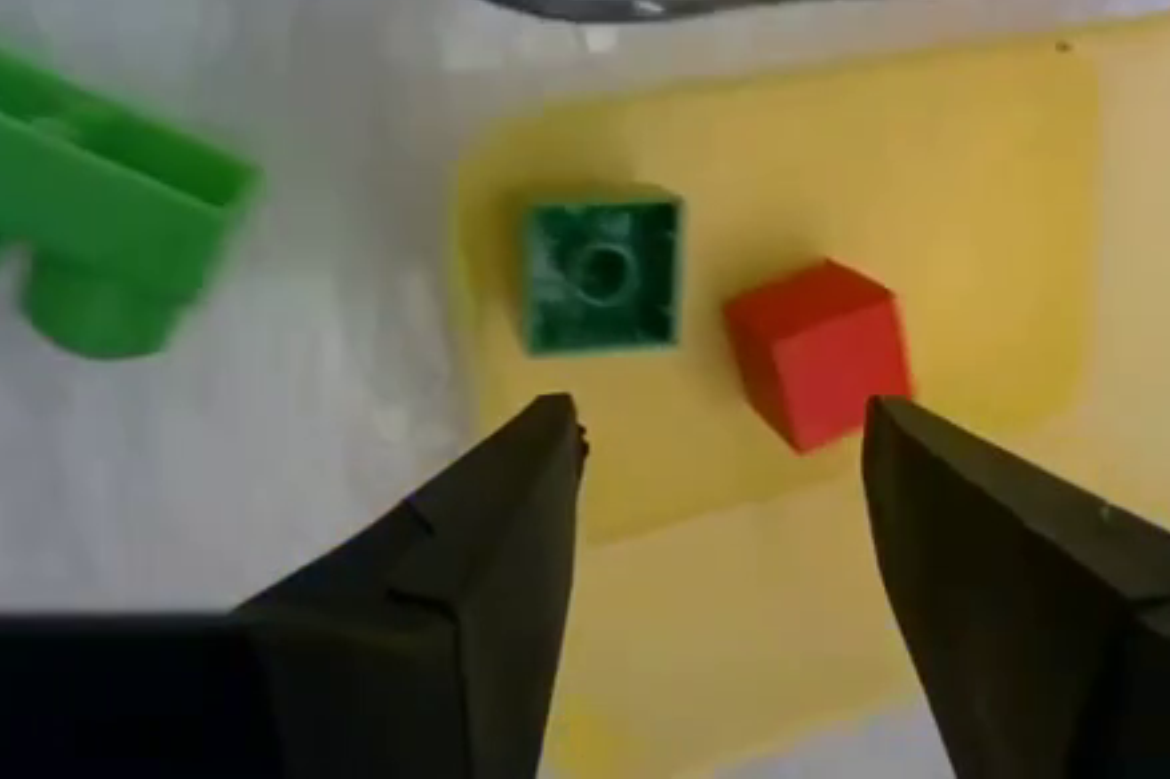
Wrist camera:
If a zoomed-in crop is centered on the green block seen at x=598, y=273 and I want it on the red cube seen at x=816, y=348 instead, which way do I slide the crop, right or left? Format: JSON -> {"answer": "right"}
If I want a cropped picture showing the green block seen at x=598, y=273 without the red cube seen at x=816, y=348, should I cut from the left or right side? Format: JSON -> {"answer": "right"}
To push the yellow tray seen at x=976, y=169 off the nearer of the photo's left and right edges, which side of it do I poke, right or left? Format: JSON -> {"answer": "left"}
Which side of the yellow tray seen at x=976, y=169 would you tap to send it away from the middle of the picture, left or right? Format: JSON -> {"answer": "left"}
